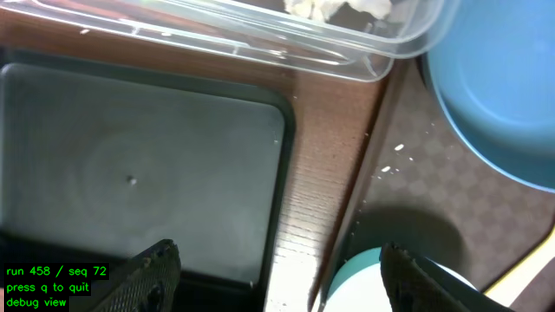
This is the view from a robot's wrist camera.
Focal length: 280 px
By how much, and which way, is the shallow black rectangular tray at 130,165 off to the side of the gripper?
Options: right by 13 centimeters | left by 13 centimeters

left by 13 centimeters

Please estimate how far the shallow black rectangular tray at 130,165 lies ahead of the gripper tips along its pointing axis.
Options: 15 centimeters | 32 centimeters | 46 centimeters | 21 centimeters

15 centimeters

